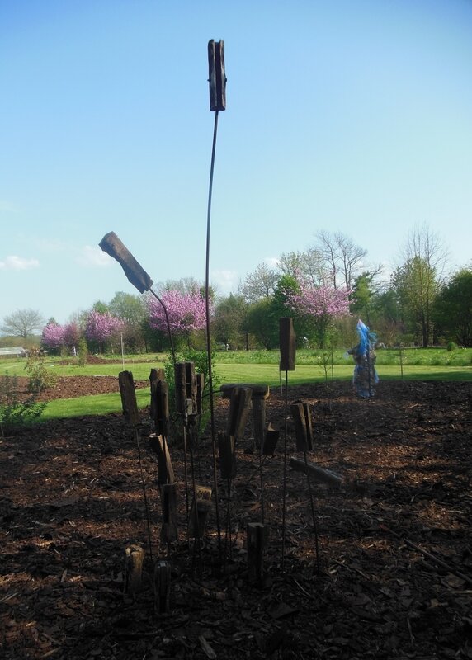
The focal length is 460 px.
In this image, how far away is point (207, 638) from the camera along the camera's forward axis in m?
1.68

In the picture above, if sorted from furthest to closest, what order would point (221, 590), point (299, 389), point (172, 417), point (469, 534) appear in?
1. point (299, 389)
2. point (172, 417)
3. point (469, 534)
4. point (221, 590)

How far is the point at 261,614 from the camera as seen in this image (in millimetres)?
1813

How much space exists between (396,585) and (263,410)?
3.18 feet

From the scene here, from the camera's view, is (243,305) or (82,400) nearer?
(82,400)

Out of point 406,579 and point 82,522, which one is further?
point 82,522

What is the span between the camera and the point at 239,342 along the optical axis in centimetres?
3125

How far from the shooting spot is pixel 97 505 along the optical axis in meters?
3.19

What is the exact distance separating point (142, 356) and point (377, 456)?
21.7 metres

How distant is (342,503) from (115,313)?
32.0m

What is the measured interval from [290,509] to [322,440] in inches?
80.5

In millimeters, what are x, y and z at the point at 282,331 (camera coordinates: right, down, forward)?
(201, 5, 1992)

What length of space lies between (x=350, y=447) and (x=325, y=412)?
1.92 m

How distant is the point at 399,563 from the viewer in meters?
2.27

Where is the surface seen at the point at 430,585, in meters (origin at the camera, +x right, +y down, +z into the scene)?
(0.87, 1.14, 2.06)

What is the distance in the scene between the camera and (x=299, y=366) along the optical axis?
16969mm

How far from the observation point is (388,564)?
7.39 ft

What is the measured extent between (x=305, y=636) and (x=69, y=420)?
566 cm

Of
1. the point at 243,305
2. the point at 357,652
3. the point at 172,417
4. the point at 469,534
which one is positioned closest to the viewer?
the point at 357,652

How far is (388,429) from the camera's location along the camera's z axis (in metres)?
5.44

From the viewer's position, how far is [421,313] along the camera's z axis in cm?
2466

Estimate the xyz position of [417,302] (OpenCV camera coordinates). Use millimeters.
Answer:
(9811, -1497, 25000)

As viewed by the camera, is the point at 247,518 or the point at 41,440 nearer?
the point at 247,518
